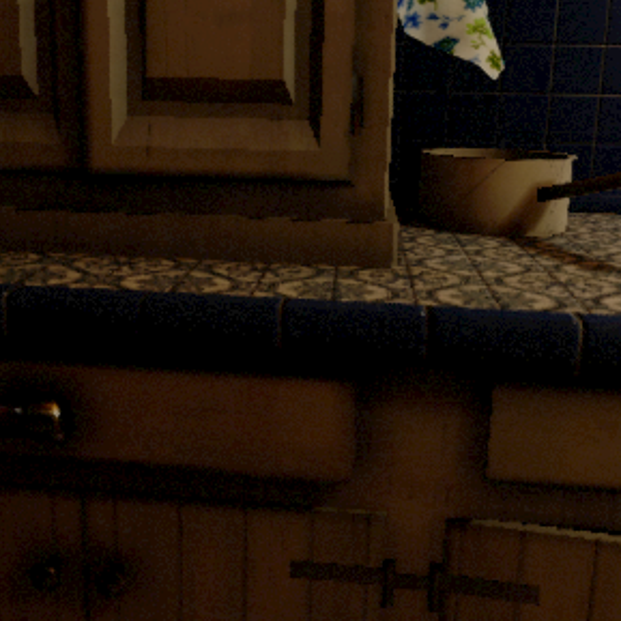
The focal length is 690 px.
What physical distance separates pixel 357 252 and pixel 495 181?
0.29 m

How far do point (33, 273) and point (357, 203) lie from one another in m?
0.35

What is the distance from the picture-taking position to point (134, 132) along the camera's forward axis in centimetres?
74

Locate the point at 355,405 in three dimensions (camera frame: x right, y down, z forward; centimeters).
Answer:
(4, 8, 64)

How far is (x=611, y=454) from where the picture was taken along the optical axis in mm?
653

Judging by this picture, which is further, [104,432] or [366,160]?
[366,160]

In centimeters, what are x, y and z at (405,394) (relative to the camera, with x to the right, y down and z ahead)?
(9, 7, 66)

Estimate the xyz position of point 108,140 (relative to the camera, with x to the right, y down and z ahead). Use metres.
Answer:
(-0.22, -0.19, 0.74)

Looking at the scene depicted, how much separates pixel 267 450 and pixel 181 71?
1.31ft

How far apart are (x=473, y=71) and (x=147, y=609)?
935 millimetres

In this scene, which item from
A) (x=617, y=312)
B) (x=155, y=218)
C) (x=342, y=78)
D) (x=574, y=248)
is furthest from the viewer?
(x=574, y=248)

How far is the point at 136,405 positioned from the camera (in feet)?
2.15

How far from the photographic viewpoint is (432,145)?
1.19 metres

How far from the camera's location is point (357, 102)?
0.72 meters

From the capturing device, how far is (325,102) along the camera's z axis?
72cm

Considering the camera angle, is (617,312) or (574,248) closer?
(617,312)

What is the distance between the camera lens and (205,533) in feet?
2.36

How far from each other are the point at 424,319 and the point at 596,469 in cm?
22

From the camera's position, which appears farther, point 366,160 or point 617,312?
point 366,160

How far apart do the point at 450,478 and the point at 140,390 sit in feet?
1.00

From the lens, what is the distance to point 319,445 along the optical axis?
65 cm

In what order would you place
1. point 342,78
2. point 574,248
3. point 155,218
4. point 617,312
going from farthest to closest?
point 574,248 → point 155,218 → point 342,78 → point 617,312

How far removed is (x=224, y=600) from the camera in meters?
0.74
